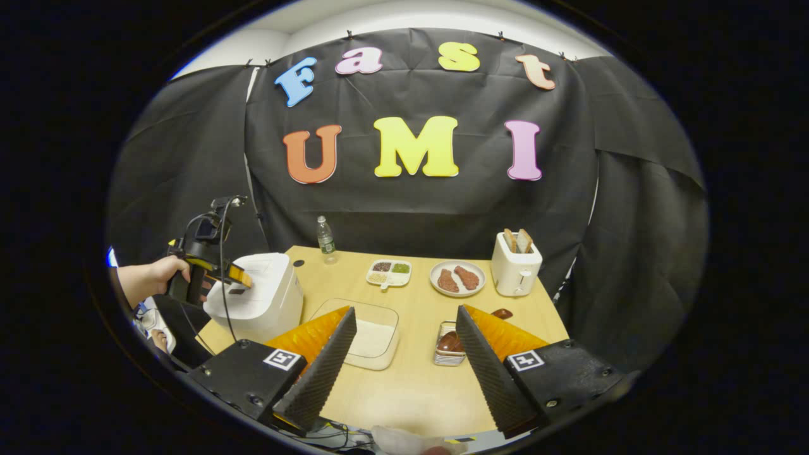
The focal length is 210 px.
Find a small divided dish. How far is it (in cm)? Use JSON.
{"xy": [389, 270], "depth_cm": 76.6}
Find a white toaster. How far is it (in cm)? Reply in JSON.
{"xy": [515, 266], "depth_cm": 53.5}
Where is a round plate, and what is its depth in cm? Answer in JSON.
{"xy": [447, 264], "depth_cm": 78.0}
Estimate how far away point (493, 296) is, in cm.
59.5
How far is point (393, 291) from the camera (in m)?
0.660
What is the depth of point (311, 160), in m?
0.808
